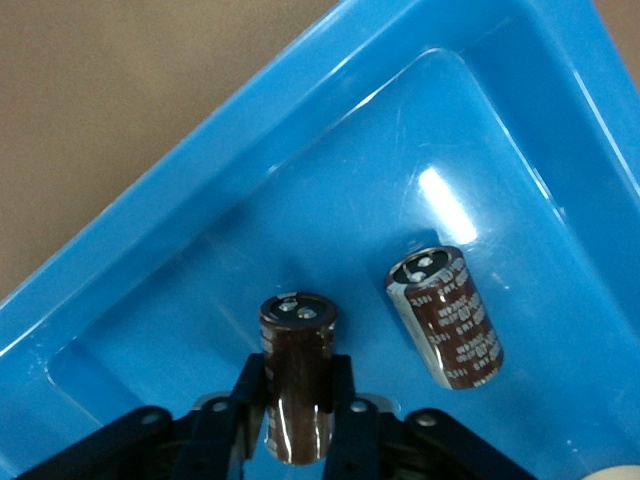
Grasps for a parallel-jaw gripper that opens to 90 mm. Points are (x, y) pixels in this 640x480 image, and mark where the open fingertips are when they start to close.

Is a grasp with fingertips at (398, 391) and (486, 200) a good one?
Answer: Yes

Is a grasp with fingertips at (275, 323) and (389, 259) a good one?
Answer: No

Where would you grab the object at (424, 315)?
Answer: [[376, 332], [499, 278]]

